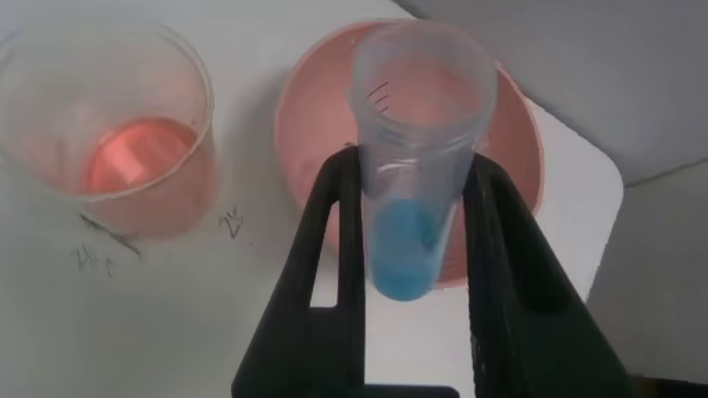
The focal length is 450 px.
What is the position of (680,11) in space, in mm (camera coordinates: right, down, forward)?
(180, -103, 236)

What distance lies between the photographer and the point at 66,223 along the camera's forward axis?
25.5cm

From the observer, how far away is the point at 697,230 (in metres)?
0.367

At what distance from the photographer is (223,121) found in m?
0.290

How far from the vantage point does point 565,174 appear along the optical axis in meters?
0.342

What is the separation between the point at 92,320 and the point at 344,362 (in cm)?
22.4

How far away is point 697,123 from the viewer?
28.6cm

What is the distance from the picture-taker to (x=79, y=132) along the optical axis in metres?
0.268

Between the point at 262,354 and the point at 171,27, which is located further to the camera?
the point at 171,27

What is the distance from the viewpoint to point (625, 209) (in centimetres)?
39.9

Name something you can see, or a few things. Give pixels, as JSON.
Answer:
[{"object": "blue tube", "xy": [411, 160]}]

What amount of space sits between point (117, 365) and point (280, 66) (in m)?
0.204

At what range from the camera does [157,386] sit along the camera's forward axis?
9.66 inches

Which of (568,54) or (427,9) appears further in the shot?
(427,9)

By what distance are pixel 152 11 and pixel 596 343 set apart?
1.046 feet

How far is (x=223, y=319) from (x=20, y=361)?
98 millimetres

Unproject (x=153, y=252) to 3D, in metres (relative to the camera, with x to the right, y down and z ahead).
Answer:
(-0.113, 0.030, 0.261)

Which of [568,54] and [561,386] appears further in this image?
[568,54]
